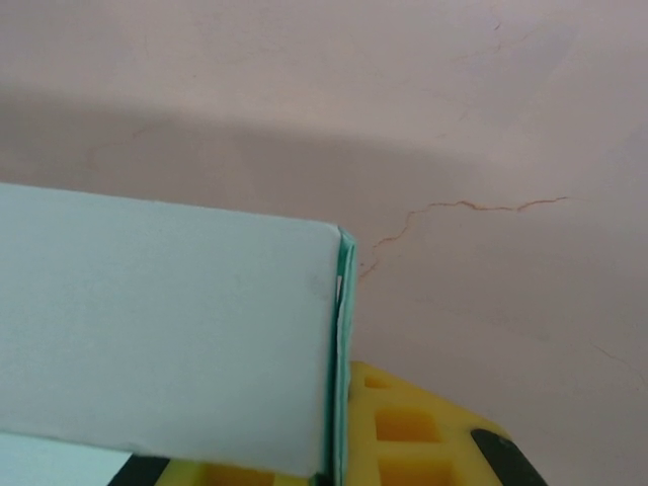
Compared to the point at (138, 299), how much farther from the lens is the point at (215, 81)? Give it in centimeters. No need to be exact. Answer: ~14 centimetres
Compared to the paper box at (172, 334), how much farther from the lens is the point at (431, 276)? Give it in centimeters. No need to be exact. Answer: ~11 centimetres
Compared to the point at (453, 372), how much farther from the lens is the point at (316, 150)? Give it in centimeters. No need to be exact. Answer: ~3 centimetres
distance from camera to the point at (122, 133)? Give it in centimeters. No need to be exact. Answer: ~19 centimetres
What's the z-distance of the point at (260, 75) from the camera? Give it in centimeters. No need to be exact. Answer: ~20 centimetres
The point at (453, 372) from the paper box at (172, 334), distance? Give it in centimeters. No need to be exact. Answer: ~13 centimetres
The point at (316, 150) to the point at (122, 133), how far? Give it in centimeters. No need to be exact. Answer: ~9 centimetres
